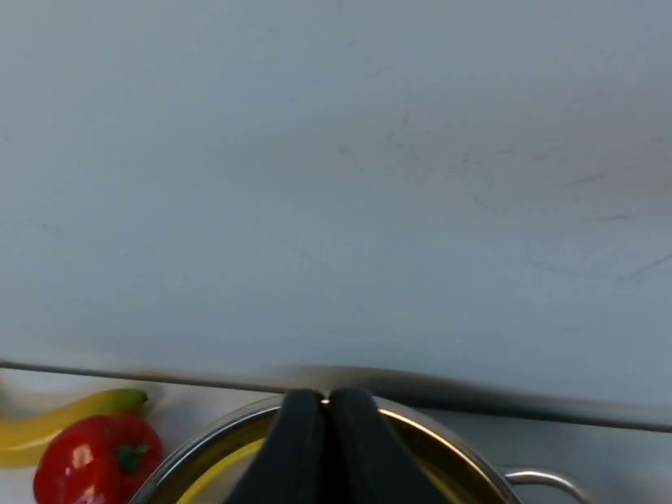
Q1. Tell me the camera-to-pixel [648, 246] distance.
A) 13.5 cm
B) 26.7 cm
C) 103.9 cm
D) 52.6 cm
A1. B)

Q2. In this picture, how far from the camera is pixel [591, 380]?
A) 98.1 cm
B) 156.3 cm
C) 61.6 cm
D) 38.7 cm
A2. D)

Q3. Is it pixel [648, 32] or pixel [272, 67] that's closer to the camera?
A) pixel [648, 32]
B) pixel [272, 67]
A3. A)

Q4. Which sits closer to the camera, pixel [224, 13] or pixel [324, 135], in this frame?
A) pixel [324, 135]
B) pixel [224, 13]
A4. B)

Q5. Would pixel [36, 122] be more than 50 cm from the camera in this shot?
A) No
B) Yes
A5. A)

